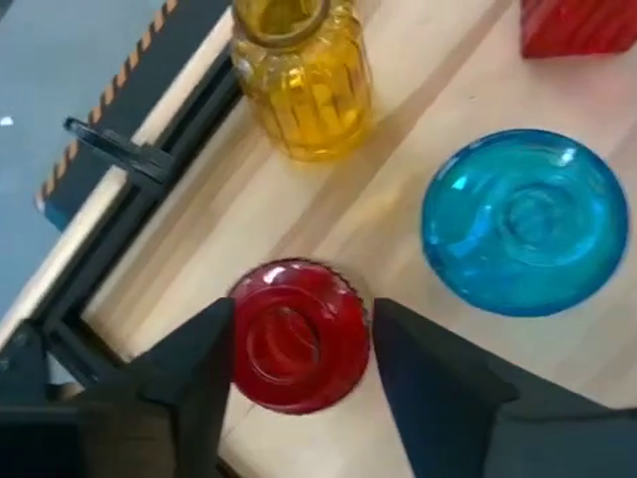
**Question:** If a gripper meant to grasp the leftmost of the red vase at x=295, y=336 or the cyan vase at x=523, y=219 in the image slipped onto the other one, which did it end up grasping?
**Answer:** The cyan vase

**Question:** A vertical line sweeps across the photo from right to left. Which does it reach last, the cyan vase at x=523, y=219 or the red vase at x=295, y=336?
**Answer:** The red vase

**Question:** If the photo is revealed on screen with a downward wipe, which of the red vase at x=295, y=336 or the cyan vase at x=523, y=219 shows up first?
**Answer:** The cyan vase

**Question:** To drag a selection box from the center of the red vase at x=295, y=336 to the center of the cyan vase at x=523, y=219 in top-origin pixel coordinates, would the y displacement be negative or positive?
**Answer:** Negative

